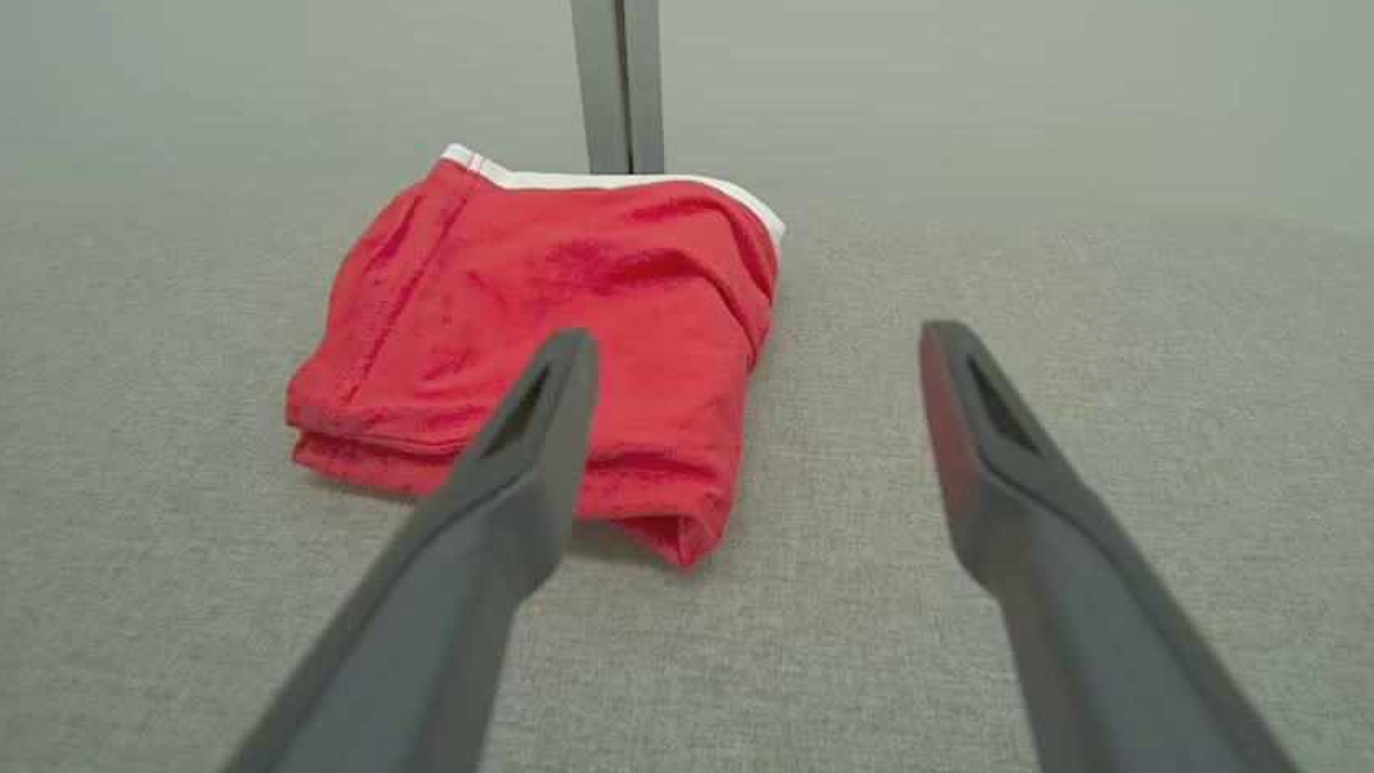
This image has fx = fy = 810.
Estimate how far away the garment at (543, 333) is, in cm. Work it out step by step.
Real size ≈ 14.2 cm
Edge pixels: (336, 281), (745, 385)
Size in pixels = sqrt((745 - 336)^2 + (385 - 281)^2) = 422 px
Distance from the camera = focal length * real size / size in pixels = 810 * 14.2 / 422 = 27.3 cm
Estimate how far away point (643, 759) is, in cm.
19.3
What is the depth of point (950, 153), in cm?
75.1
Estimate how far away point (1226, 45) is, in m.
0.672
